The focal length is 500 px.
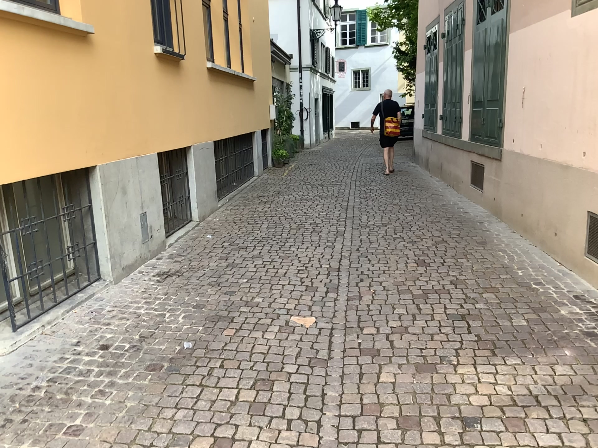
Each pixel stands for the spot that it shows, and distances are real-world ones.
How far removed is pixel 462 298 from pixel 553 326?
690mm

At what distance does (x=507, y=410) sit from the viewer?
7.95 ft

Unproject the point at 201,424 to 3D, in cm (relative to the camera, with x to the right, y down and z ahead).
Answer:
(-45, 98, 242)

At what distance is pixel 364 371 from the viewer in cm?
289

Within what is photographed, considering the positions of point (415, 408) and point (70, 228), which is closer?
point (415, 408)

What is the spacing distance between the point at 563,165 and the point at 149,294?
3667 millimetres

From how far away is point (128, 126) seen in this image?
454 centimetres

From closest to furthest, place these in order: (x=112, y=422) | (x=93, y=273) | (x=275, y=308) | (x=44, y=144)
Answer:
(x=112, y=422), (x=44, y=144), (x=275, y=308), (x=93, y=273)

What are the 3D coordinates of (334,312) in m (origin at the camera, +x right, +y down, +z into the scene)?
(0.30, 0.66, 3.71)

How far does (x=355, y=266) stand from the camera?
475 centimetres

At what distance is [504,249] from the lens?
490 cm

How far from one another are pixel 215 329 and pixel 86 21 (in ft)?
8.42

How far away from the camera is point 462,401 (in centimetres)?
252

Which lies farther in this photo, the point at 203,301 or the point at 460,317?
the point at 203,301

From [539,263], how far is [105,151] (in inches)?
154

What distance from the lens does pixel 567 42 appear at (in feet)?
13.4

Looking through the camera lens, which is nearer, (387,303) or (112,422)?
(112,422)

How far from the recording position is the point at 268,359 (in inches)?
120

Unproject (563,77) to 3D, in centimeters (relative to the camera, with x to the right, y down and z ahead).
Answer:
(226, -124, 418)

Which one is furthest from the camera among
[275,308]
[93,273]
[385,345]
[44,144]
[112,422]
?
[93,273]

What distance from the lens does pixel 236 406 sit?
2570 mm

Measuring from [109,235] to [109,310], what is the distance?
2.59 ft

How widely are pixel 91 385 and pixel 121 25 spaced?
3.12 meters
